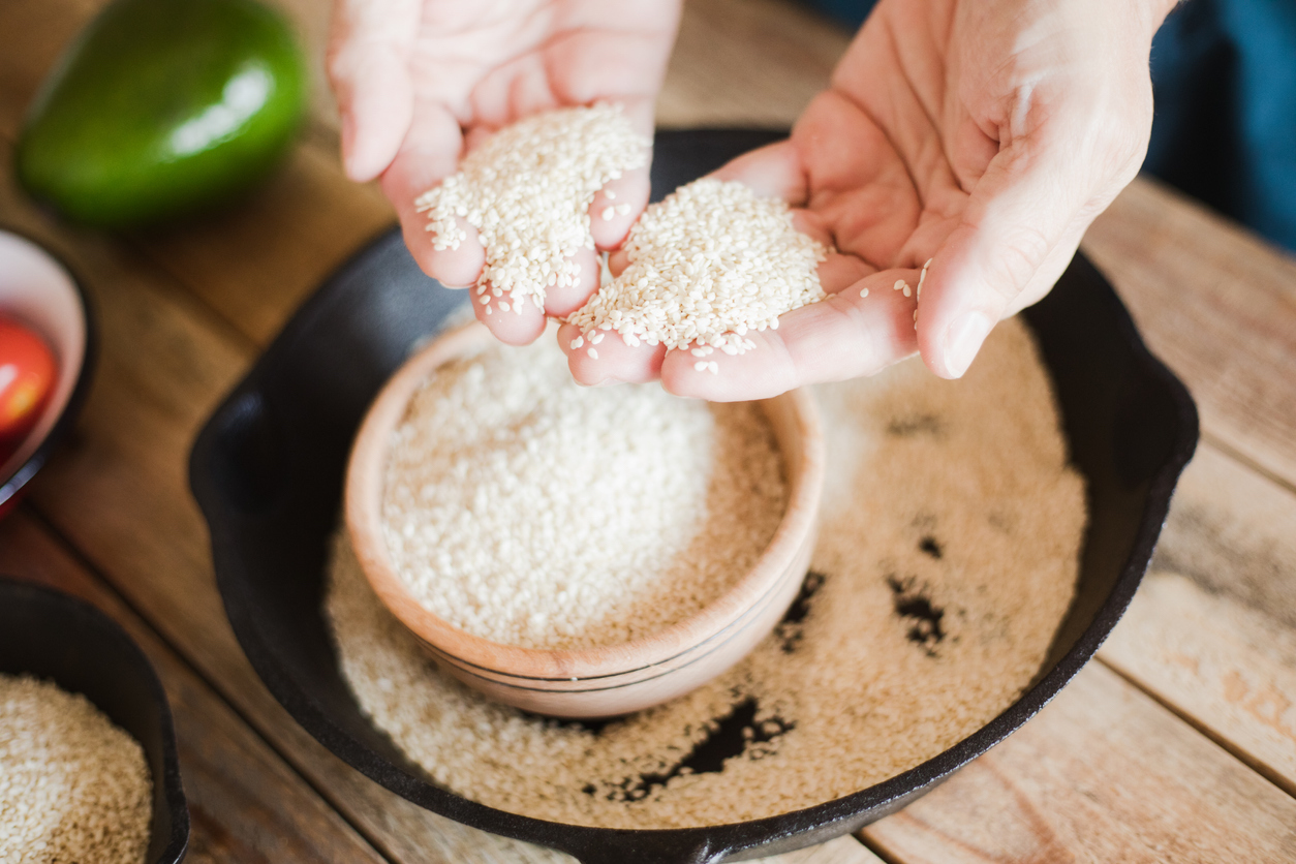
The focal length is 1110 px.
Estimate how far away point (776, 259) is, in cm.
29.9
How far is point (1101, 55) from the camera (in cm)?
27.8
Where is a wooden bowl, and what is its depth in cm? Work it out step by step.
Location: (600, 665)
Opposite edges: (351, 541), (787, 603)
Size in pixels = sqrt((787 - 351)^2 + (603 - 541)^2) = 440 px
True size ≈ 11.3 cm
Distance from the camera = focal length * true size / size in pixels = 1110 * 11.3 / 440 = 28.5 cm
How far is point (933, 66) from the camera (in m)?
0.332
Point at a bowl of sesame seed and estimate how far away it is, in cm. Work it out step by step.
Location: (578, 526)
Opposite edges: (348, 487), (804, 561)
Size in pixels = sqrt((804 - 348)^2 + (561 - 487)^2) = 462 px
True size ≈ 12.8 cm
Distance from the camera = focal length * true size / size in pixels = 1110 * 12.8 / 462 = 30.8 cm
